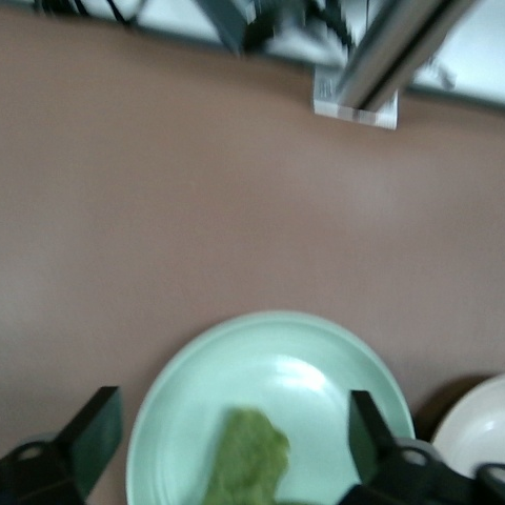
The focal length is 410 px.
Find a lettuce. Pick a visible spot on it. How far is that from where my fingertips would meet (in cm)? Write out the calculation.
Where the fingertips would meet: at (235, 411), depth ≈ 16.4 cm
Lettuce: at (250, 467), depth ≈ 26.2 cm
Forward = object depth − fingertip depth = 26.2 − 16.4 = 9.8 cm
Right of the fingertips ≈ 0.4 cm
Down from the fingertips ≈ 7.4 cm
Total distance = √(forward² + right² + down²) = √(9.8² + 0.4² + 7.4²) = 12.3 cm
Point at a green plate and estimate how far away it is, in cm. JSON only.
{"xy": [279, 354], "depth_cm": 28.7}
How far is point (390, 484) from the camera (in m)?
0.096
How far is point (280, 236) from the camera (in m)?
0.310
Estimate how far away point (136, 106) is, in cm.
30.7
